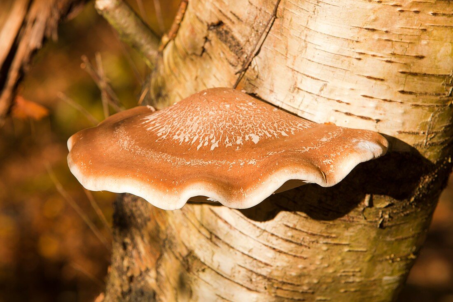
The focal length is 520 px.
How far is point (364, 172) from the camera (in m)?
0.195
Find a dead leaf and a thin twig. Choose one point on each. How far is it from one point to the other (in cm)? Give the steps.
Dead leaf: at (28, 109), depth ≈ 41.0 cm
Thin twig: at (76, 207), depth ≈ 31.1 cm
Gap across the image ≈ 9.4 cm
Depth gap = 41.0 - 31.1 = 9.9 cm
Total distance = √(gap across the image² + depth gap²) = √(9.4² + 9.9²) = 13.7 cm
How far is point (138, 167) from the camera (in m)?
0.178
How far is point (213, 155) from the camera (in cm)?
17.7
